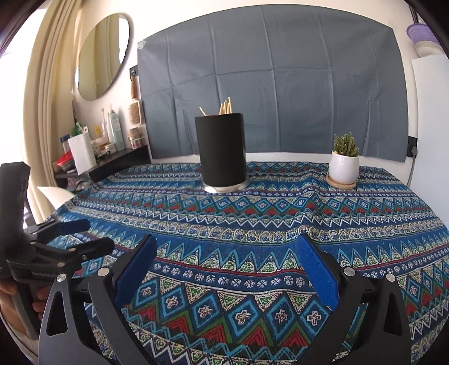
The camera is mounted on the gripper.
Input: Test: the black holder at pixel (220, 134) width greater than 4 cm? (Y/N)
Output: Y
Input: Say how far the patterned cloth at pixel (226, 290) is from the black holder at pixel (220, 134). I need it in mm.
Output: 272 mm
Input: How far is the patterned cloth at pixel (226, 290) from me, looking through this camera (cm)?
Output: 15.8 cm
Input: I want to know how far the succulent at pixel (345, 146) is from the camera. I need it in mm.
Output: 308 mm
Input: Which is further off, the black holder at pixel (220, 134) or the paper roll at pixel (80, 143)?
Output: The paper roll
